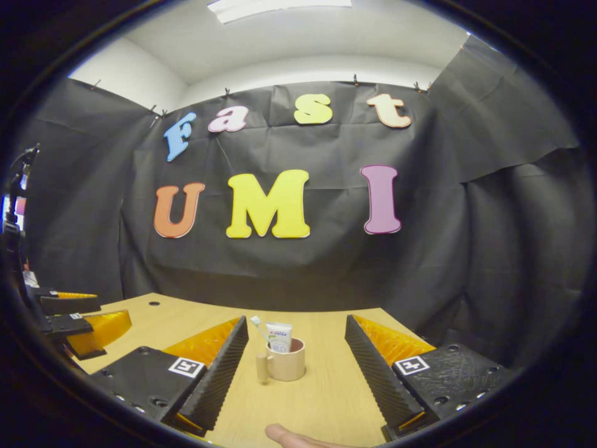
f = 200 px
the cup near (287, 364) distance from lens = 0.280 metres.
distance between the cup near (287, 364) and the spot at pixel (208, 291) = 0.649 metres.
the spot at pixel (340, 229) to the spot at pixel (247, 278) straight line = 0.429 metres.
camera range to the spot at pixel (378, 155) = 0.782 metres.
